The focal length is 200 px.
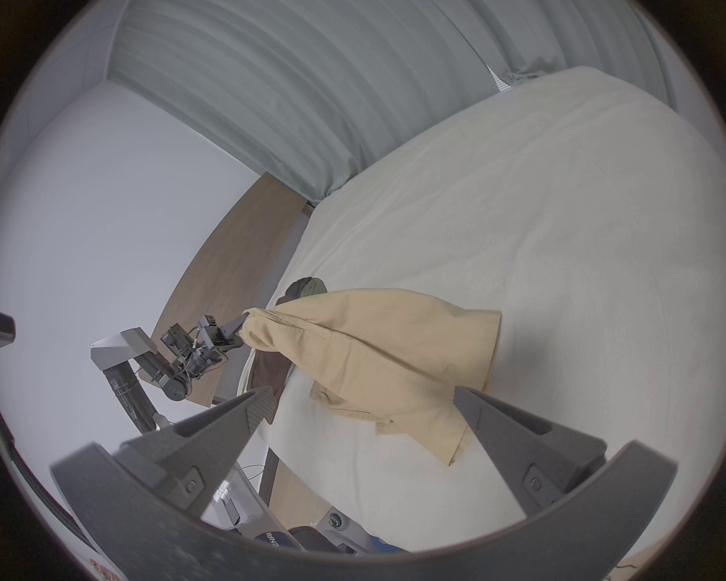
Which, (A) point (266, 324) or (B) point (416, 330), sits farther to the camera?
(A) point (266, 324)

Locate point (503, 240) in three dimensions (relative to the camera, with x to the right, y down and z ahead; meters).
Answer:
(0.245, -0.088, 0.289)

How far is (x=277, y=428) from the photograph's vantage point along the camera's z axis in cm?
47.0

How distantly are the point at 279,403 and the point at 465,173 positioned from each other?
859 mm

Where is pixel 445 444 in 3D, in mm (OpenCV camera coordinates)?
(107, 197, 200)

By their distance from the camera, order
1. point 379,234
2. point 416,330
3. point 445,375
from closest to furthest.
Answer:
point 445,375, point 416,330, point 379,234

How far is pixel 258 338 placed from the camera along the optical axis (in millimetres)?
351

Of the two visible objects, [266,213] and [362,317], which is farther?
[266,213]

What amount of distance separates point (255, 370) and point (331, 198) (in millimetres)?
1155

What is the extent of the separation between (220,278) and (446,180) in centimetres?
112.1

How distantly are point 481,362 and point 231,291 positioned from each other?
1.13m

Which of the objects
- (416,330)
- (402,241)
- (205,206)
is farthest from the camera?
(205,206)

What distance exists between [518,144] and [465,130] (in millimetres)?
315

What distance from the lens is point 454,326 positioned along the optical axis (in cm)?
24.5

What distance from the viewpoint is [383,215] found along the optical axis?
0.64 meters

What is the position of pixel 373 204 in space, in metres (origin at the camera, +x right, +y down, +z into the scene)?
(0.042, -0.339, 0.736)

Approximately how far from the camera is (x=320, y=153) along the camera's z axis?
1.10 m

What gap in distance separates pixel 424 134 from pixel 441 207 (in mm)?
698

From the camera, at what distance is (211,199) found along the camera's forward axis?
988 millimetres

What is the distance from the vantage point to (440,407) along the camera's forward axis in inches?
8.49

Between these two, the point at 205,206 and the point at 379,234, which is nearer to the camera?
the point at 379,234

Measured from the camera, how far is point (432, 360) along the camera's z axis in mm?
250

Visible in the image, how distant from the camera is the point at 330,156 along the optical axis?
3.629ft
